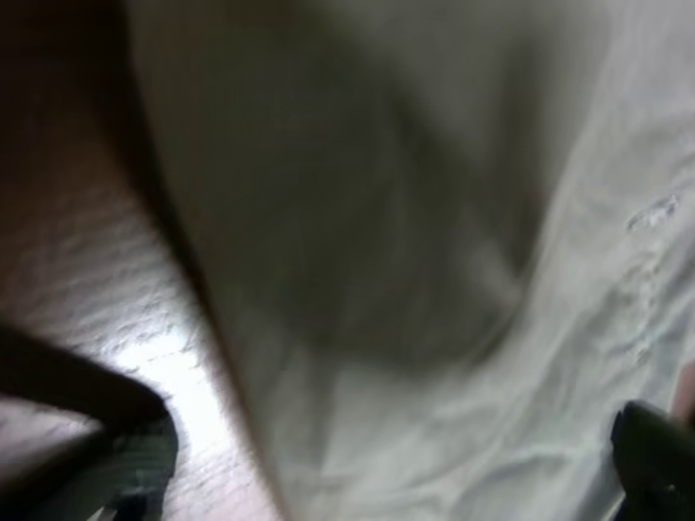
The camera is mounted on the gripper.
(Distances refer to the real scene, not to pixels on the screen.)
Pixel (2, 220) and pixel (89, 188) are 12 millimetres apart.
Pixel (517, 272) and pixel (627, 433) are 67 millimetres apart.
Pixel (343, 39) and pixel (626, 60) are 111 millimetres apart.
From the viewpoint of this photo, pixel (517, 272) is 145 millimetres away.
In this photo, of pixel (685, 249) and pixel (343, 39), the one closer to the camera is pixel (343, 39).
Relative to the camera, pixel (626, 60) sits at a depth of 147 millimetres.
In this image, the depth of pixel (89, 188) is roughly 80 millimetres.
The distance between the lens and pixel (627, 433) is 85 millimetres.
